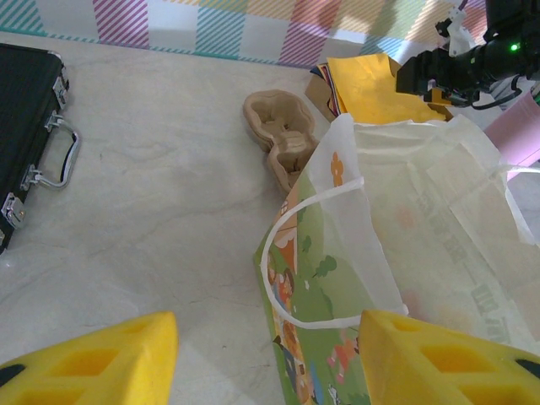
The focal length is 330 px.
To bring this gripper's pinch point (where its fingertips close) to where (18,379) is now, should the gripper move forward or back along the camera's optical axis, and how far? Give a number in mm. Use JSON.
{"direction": "back", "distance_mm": 34}

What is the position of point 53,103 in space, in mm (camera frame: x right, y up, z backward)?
(-291, 138, -451)

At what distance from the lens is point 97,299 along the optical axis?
1.207 feet

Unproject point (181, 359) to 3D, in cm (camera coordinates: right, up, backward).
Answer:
(-9.0, -16.9, -35.7)

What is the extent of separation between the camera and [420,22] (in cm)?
68.5

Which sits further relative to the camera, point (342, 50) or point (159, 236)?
point (342, 50)

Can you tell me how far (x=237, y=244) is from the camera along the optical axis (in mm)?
446

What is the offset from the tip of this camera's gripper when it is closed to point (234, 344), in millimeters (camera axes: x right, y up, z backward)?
(-35, -126, -285)

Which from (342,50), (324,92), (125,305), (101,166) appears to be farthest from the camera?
(342,50)

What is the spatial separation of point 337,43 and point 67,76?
51.5 centimetres

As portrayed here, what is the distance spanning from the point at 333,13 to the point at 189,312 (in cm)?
60.0

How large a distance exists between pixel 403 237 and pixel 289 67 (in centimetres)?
51.7

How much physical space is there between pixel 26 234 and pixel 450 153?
458 millimetres

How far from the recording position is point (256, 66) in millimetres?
666

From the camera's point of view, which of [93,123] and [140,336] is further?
[93,123]

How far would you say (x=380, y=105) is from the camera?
2.064ft

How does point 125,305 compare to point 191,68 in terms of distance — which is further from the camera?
point 191,68

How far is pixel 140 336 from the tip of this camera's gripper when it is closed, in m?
0.04

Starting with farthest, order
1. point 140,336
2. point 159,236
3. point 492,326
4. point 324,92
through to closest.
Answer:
1. point 324,92
2. point 159,236
3. point 492,326
4. point 140,336

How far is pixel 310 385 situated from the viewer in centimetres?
30.2

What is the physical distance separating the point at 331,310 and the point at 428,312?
0.12m

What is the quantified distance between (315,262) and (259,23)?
53.8cm

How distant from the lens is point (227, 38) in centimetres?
64.8

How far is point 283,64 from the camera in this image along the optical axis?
719 millimetres

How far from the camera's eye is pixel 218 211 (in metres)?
0.47

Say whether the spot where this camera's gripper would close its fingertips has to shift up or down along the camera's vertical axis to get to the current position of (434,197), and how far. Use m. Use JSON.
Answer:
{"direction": "up", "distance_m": 0.040}

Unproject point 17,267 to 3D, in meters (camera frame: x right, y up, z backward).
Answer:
(-0.276, -0.071, -0.365)
